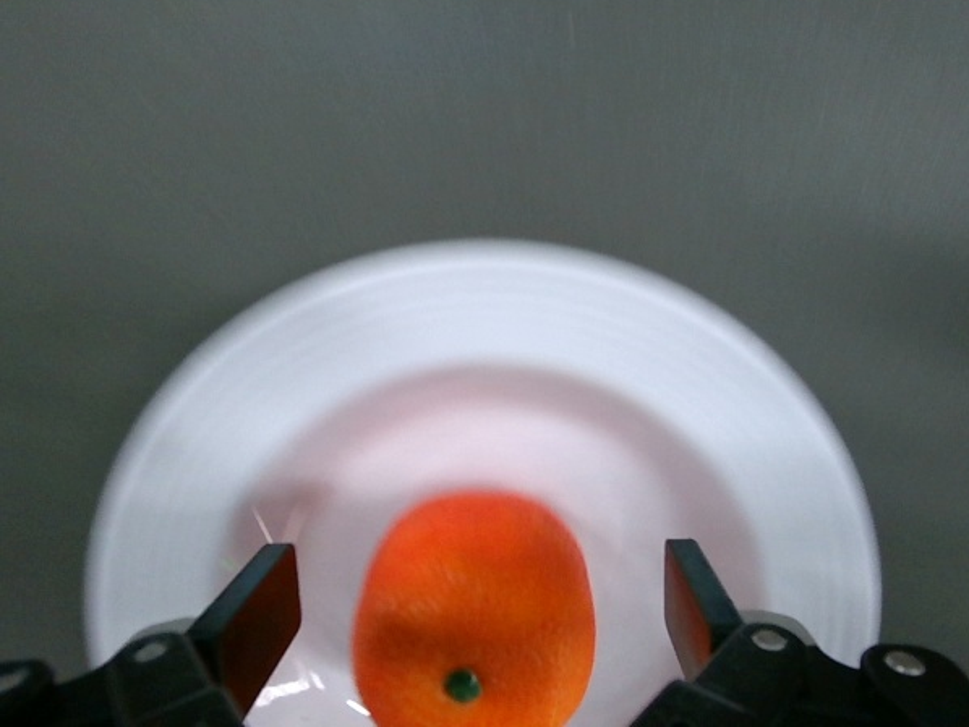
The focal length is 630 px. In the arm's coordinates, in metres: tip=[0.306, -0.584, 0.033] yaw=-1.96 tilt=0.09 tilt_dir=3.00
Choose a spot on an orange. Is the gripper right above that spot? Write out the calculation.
Orange: at (473, 629)
Spot straight below the gripper: (484, 582)
Error right in the picture ~ -0.002 m
Error up in the picture ~ 0.000 m
Picture right, in the arm's axes = (cos(yaw), sin(yaw)) = (cos(-1.96), sin(-1.96)) = (-0.379, -0.925)
Picture up, in the arm's axes = (-sin(yaw), cos(yaw)) = (0.925, -0.379)
Move = error right * picture right + error up * picture up = -0.002 * (-0.379, -0.925) + 0.000 * (0.925, -0.379) = (0.001, 0.002) m
Goal = tip + move = (0.306, -0.584) + (0.001, 0.002) = (0.307, -0.582) m
Length of the move = sqrt(0.001**2 + 0.002**2) = 0.002 m
Lined up (within 0.02 m)? 0.002 < 0.02, so yes
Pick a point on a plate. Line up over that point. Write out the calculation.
Plate: at (556, 374)
Spot straight below the gripper: (484, 582)
Error right in the picture ~ 0.020 m
Error up in the picture ~ 0.051 m
Picture right, in the arm's axes = (cos(yaw), sin(yaw)) = (cos(-1.96), sin(-1.96)) = (-0.379, -0.925)
Picture up, in the arm's axes = (-sin(yaw), cos(yaw)) = (0.925, -0.379)
Move = error right * picture right + error up * picture up = 0.020 * (-0.379, -0.925) + 0.051 * (0.925, -0.379) = (0.040, -0.038) m
Goal = tip + move = (0.306, -0.584) + (0.040, -0.038) = (0.346, -0.622) m
Length of the move = sqrt(0.040**2 + (-0.038)**2) = 0.055 m
Lined up to begin with (within 0.02 m)? 0.055 >= 0.02, so no
